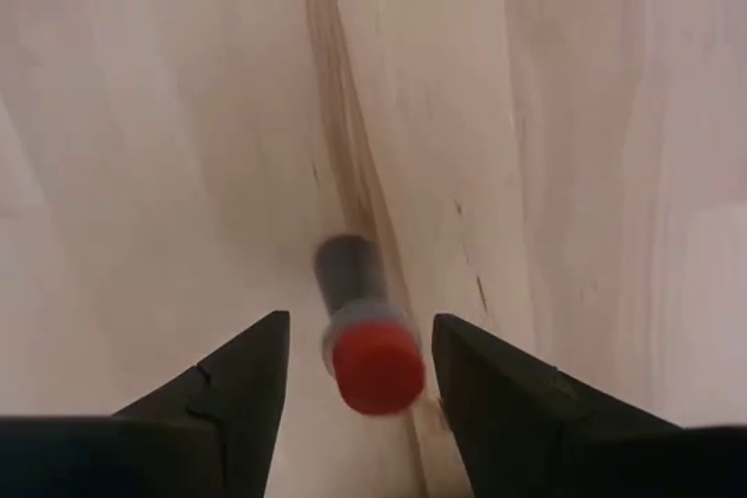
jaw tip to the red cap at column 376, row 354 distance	0.027 m
